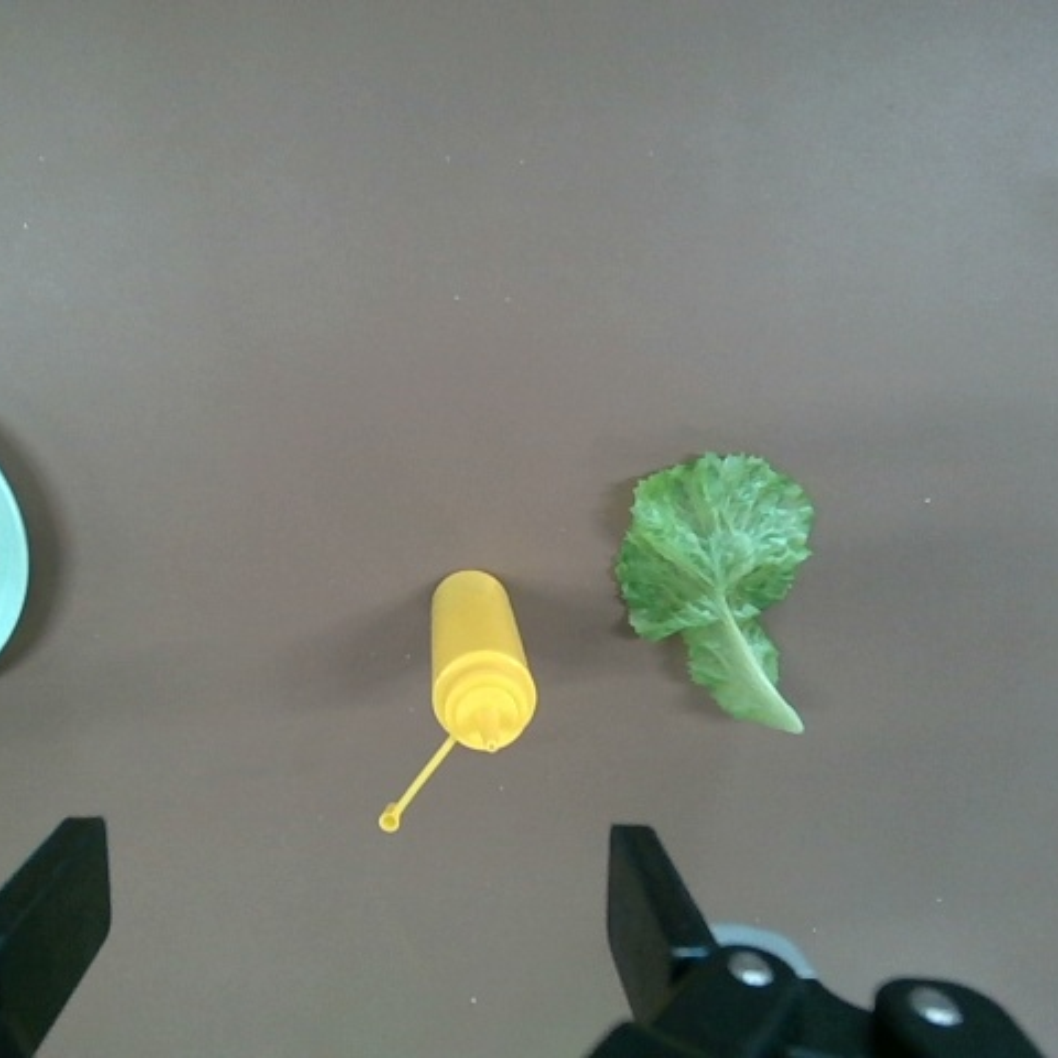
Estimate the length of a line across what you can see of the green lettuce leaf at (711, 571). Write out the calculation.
Physical size ≈ 14.4 cm
Endpoints: (706, 691), (716, 454)
Size in pixels = √((716 − 706)² + (691 − 454)²) = 237 px
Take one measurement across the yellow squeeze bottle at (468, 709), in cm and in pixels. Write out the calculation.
Physical size ≈ 4.7 cm
Endpoints: (430, 700), (531, 724)
Size in pixels = √((531 − 430)² + (724 − 700)²) = 104 px
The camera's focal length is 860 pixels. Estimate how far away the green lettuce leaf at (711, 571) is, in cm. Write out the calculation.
Depth = focal length × physical size / size in pixels = 860 × 14.4 / 237 = 52.3 cm
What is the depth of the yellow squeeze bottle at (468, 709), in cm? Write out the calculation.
Depth = focal length × physical size / size in pixels = 860 × 4.7 / 104 = 38.9 cm
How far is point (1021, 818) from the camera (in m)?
0.558
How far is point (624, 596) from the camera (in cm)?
52.3
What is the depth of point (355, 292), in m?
0.478
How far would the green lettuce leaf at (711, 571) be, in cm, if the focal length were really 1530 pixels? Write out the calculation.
Depth = focal length × physical size / size in pixels = 1530 × 14.4 / 237 = 93.0 cm
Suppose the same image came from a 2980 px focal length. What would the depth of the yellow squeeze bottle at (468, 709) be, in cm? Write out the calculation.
Depth = focal length × physical size / size in pixels = 2980 × 4.7 / 104 = 134.7 cm
